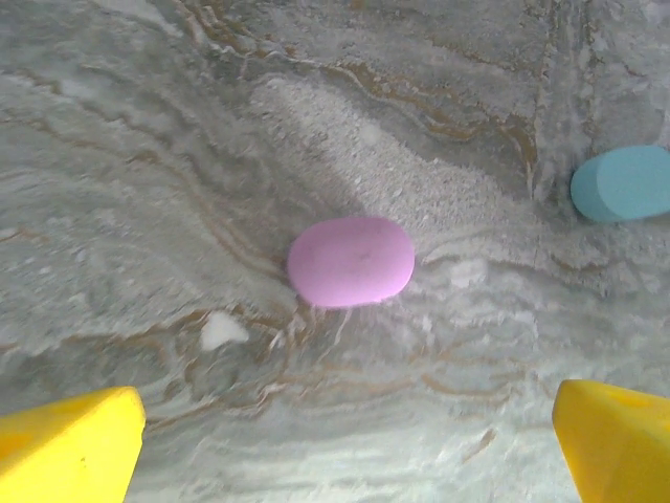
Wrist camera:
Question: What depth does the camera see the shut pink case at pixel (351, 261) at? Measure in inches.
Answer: Roughly 7.4 in.

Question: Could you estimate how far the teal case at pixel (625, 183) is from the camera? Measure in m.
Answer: Roughly 0.224 m.

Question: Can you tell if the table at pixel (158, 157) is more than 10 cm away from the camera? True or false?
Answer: True.

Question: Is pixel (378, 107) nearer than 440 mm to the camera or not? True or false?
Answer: True.

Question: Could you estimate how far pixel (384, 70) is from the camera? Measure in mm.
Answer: Roughly 227 mm.

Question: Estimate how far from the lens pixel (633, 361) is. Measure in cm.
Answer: Roughly 24.5 cm.

